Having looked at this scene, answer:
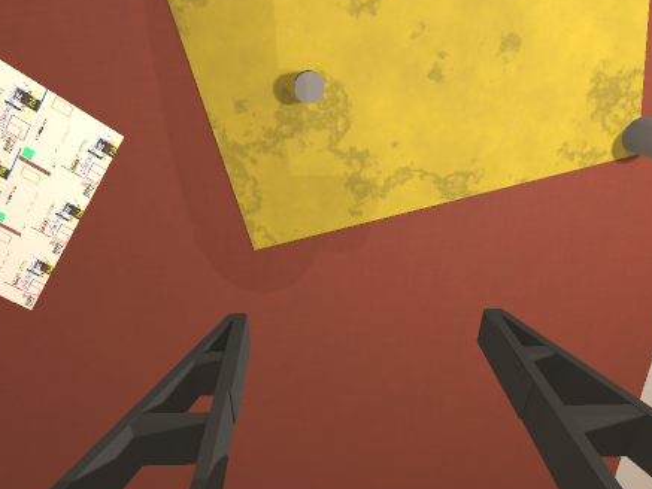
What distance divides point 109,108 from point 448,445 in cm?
53.3

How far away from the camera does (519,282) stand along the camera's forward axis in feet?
1.453

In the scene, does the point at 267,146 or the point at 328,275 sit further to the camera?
the point at 328,275

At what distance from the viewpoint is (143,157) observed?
357mm

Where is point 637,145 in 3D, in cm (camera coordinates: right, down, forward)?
(26.6, -8.5, 36.8)

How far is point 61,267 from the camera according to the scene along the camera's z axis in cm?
39.5

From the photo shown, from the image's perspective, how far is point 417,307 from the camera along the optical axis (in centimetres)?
44.6

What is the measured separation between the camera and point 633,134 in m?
0.371

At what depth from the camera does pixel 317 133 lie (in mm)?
360

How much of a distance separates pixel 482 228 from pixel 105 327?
15.49 inches

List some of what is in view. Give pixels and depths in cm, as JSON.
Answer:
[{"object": "cylinder", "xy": [309, 87], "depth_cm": 32.2}]

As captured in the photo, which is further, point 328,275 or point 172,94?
point 328,275

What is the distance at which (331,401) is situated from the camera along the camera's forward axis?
0.493 metres

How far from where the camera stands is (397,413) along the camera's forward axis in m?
0.509

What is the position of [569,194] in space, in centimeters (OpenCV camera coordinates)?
(22.9, -4.7, 40.5)

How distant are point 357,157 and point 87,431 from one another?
0.442 meters

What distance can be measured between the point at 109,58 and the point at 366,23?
8.02 inches
